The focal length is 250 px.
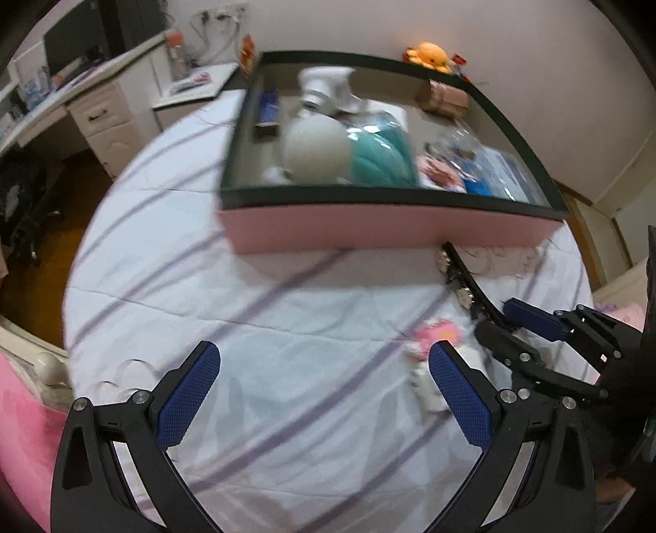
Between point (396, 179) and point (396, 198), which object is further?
point (396, 179)

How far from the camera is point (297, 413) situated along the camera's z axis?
12.0cm

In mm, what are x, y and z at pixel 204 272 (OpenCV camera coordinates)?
(-75, 2, 150)

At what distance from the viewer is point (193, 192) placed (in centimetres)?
17.7

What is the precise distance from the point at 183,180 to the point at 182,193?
1.6 centimetres

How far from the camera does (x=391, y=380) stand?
132 mm

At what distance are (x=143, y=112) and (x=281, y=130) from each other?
94.5 cm

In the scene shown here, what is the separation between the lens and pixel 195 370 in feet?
0.276

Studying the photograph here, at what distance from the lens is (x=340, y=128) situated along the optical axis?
12.5 centimetres

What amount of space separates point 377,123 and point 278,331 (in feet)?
0.489

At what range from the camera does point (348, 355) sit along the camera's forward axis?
0.137 meters

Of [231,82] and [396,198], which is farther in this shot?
[231,82]

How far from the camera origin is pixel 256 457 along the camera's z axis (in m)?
0.106

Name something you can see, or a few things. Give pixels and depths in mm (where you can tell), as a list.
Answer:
- headband (463,275): 155 mm
- black-rimmed pink box (390,234): 153 mm
- toy (437,334): 130 mm
- white desk (102,111)

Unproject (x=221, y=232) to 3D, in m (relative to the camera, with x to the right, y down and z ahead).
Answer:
(-0.069, -0.026, 0.163)

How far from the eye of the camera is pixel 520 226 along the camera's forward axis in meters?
0.152

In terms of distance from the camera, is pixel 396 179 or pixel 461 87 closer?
pixel 396 179

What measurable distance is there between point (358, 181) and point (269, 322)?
0.105 meters
